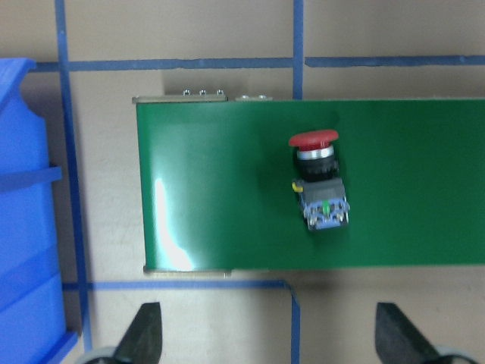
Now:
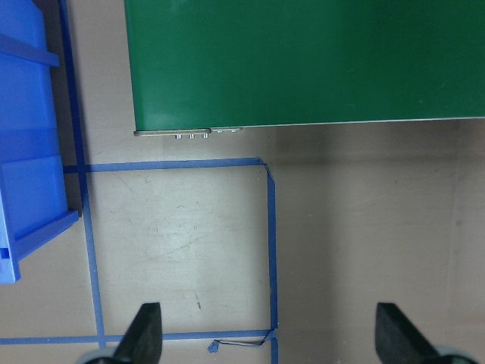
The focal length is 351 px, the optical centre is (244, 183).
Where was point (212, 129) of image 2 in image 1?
[231, 270]
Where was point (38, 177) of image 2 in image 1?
[33, 313]
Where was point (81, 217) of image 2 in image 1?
[81, 336]
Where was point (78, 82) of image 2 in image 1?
[83, 193]
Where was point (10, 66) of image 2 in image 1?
[5, 199]
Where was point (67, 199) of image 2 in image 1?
[66, 319]
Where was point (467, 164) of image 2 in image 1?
out of view
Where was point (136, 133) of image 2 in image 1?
[145, 270]
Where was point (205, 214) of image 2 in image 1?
[220, 339]
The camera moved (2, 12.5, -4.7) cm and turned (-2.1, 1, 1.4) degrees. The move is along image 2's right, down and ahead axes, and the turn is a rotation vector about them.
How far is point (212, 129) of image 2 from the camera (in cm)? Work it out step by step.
Match in image 1: (231, 270)
Lens distortion: small
Without the rotation = (231, 270) rotated by (2.1, -1, -1.4) degrees = (227, 257)
Shift in y = 257 - 129 = 128 px
Pixels from centre = 257 - 183 = 74 px
Depth = (focal length * move down - pixels from centre * move ahead) / shift = (351 * 12.5 - 74 * (-4.7)) / 128 = (4387.5 - (-347.8)) / 128 = 4735.3 / 128 = 37.0 cm
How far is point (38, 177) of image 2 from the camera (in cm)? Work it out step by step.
Match in image 1: (33, 313)
Lens distortion: small
Without the rotation = (33, 313) rotated by (2.1, -1, -1.4) degrees = (31, 305)
Shift in y = 305 - 177 = 128 px
Pixels from centre = 305 - 183 = 122 px
Depth = (focal length * move down - pixels from centre * move ahead) / shift = (351 * 12.5 - 122 * (-4.7)) / 128 = (4387.5 - (-573.4)) / 128 = 4960.9 / 128 = 38.8 cm
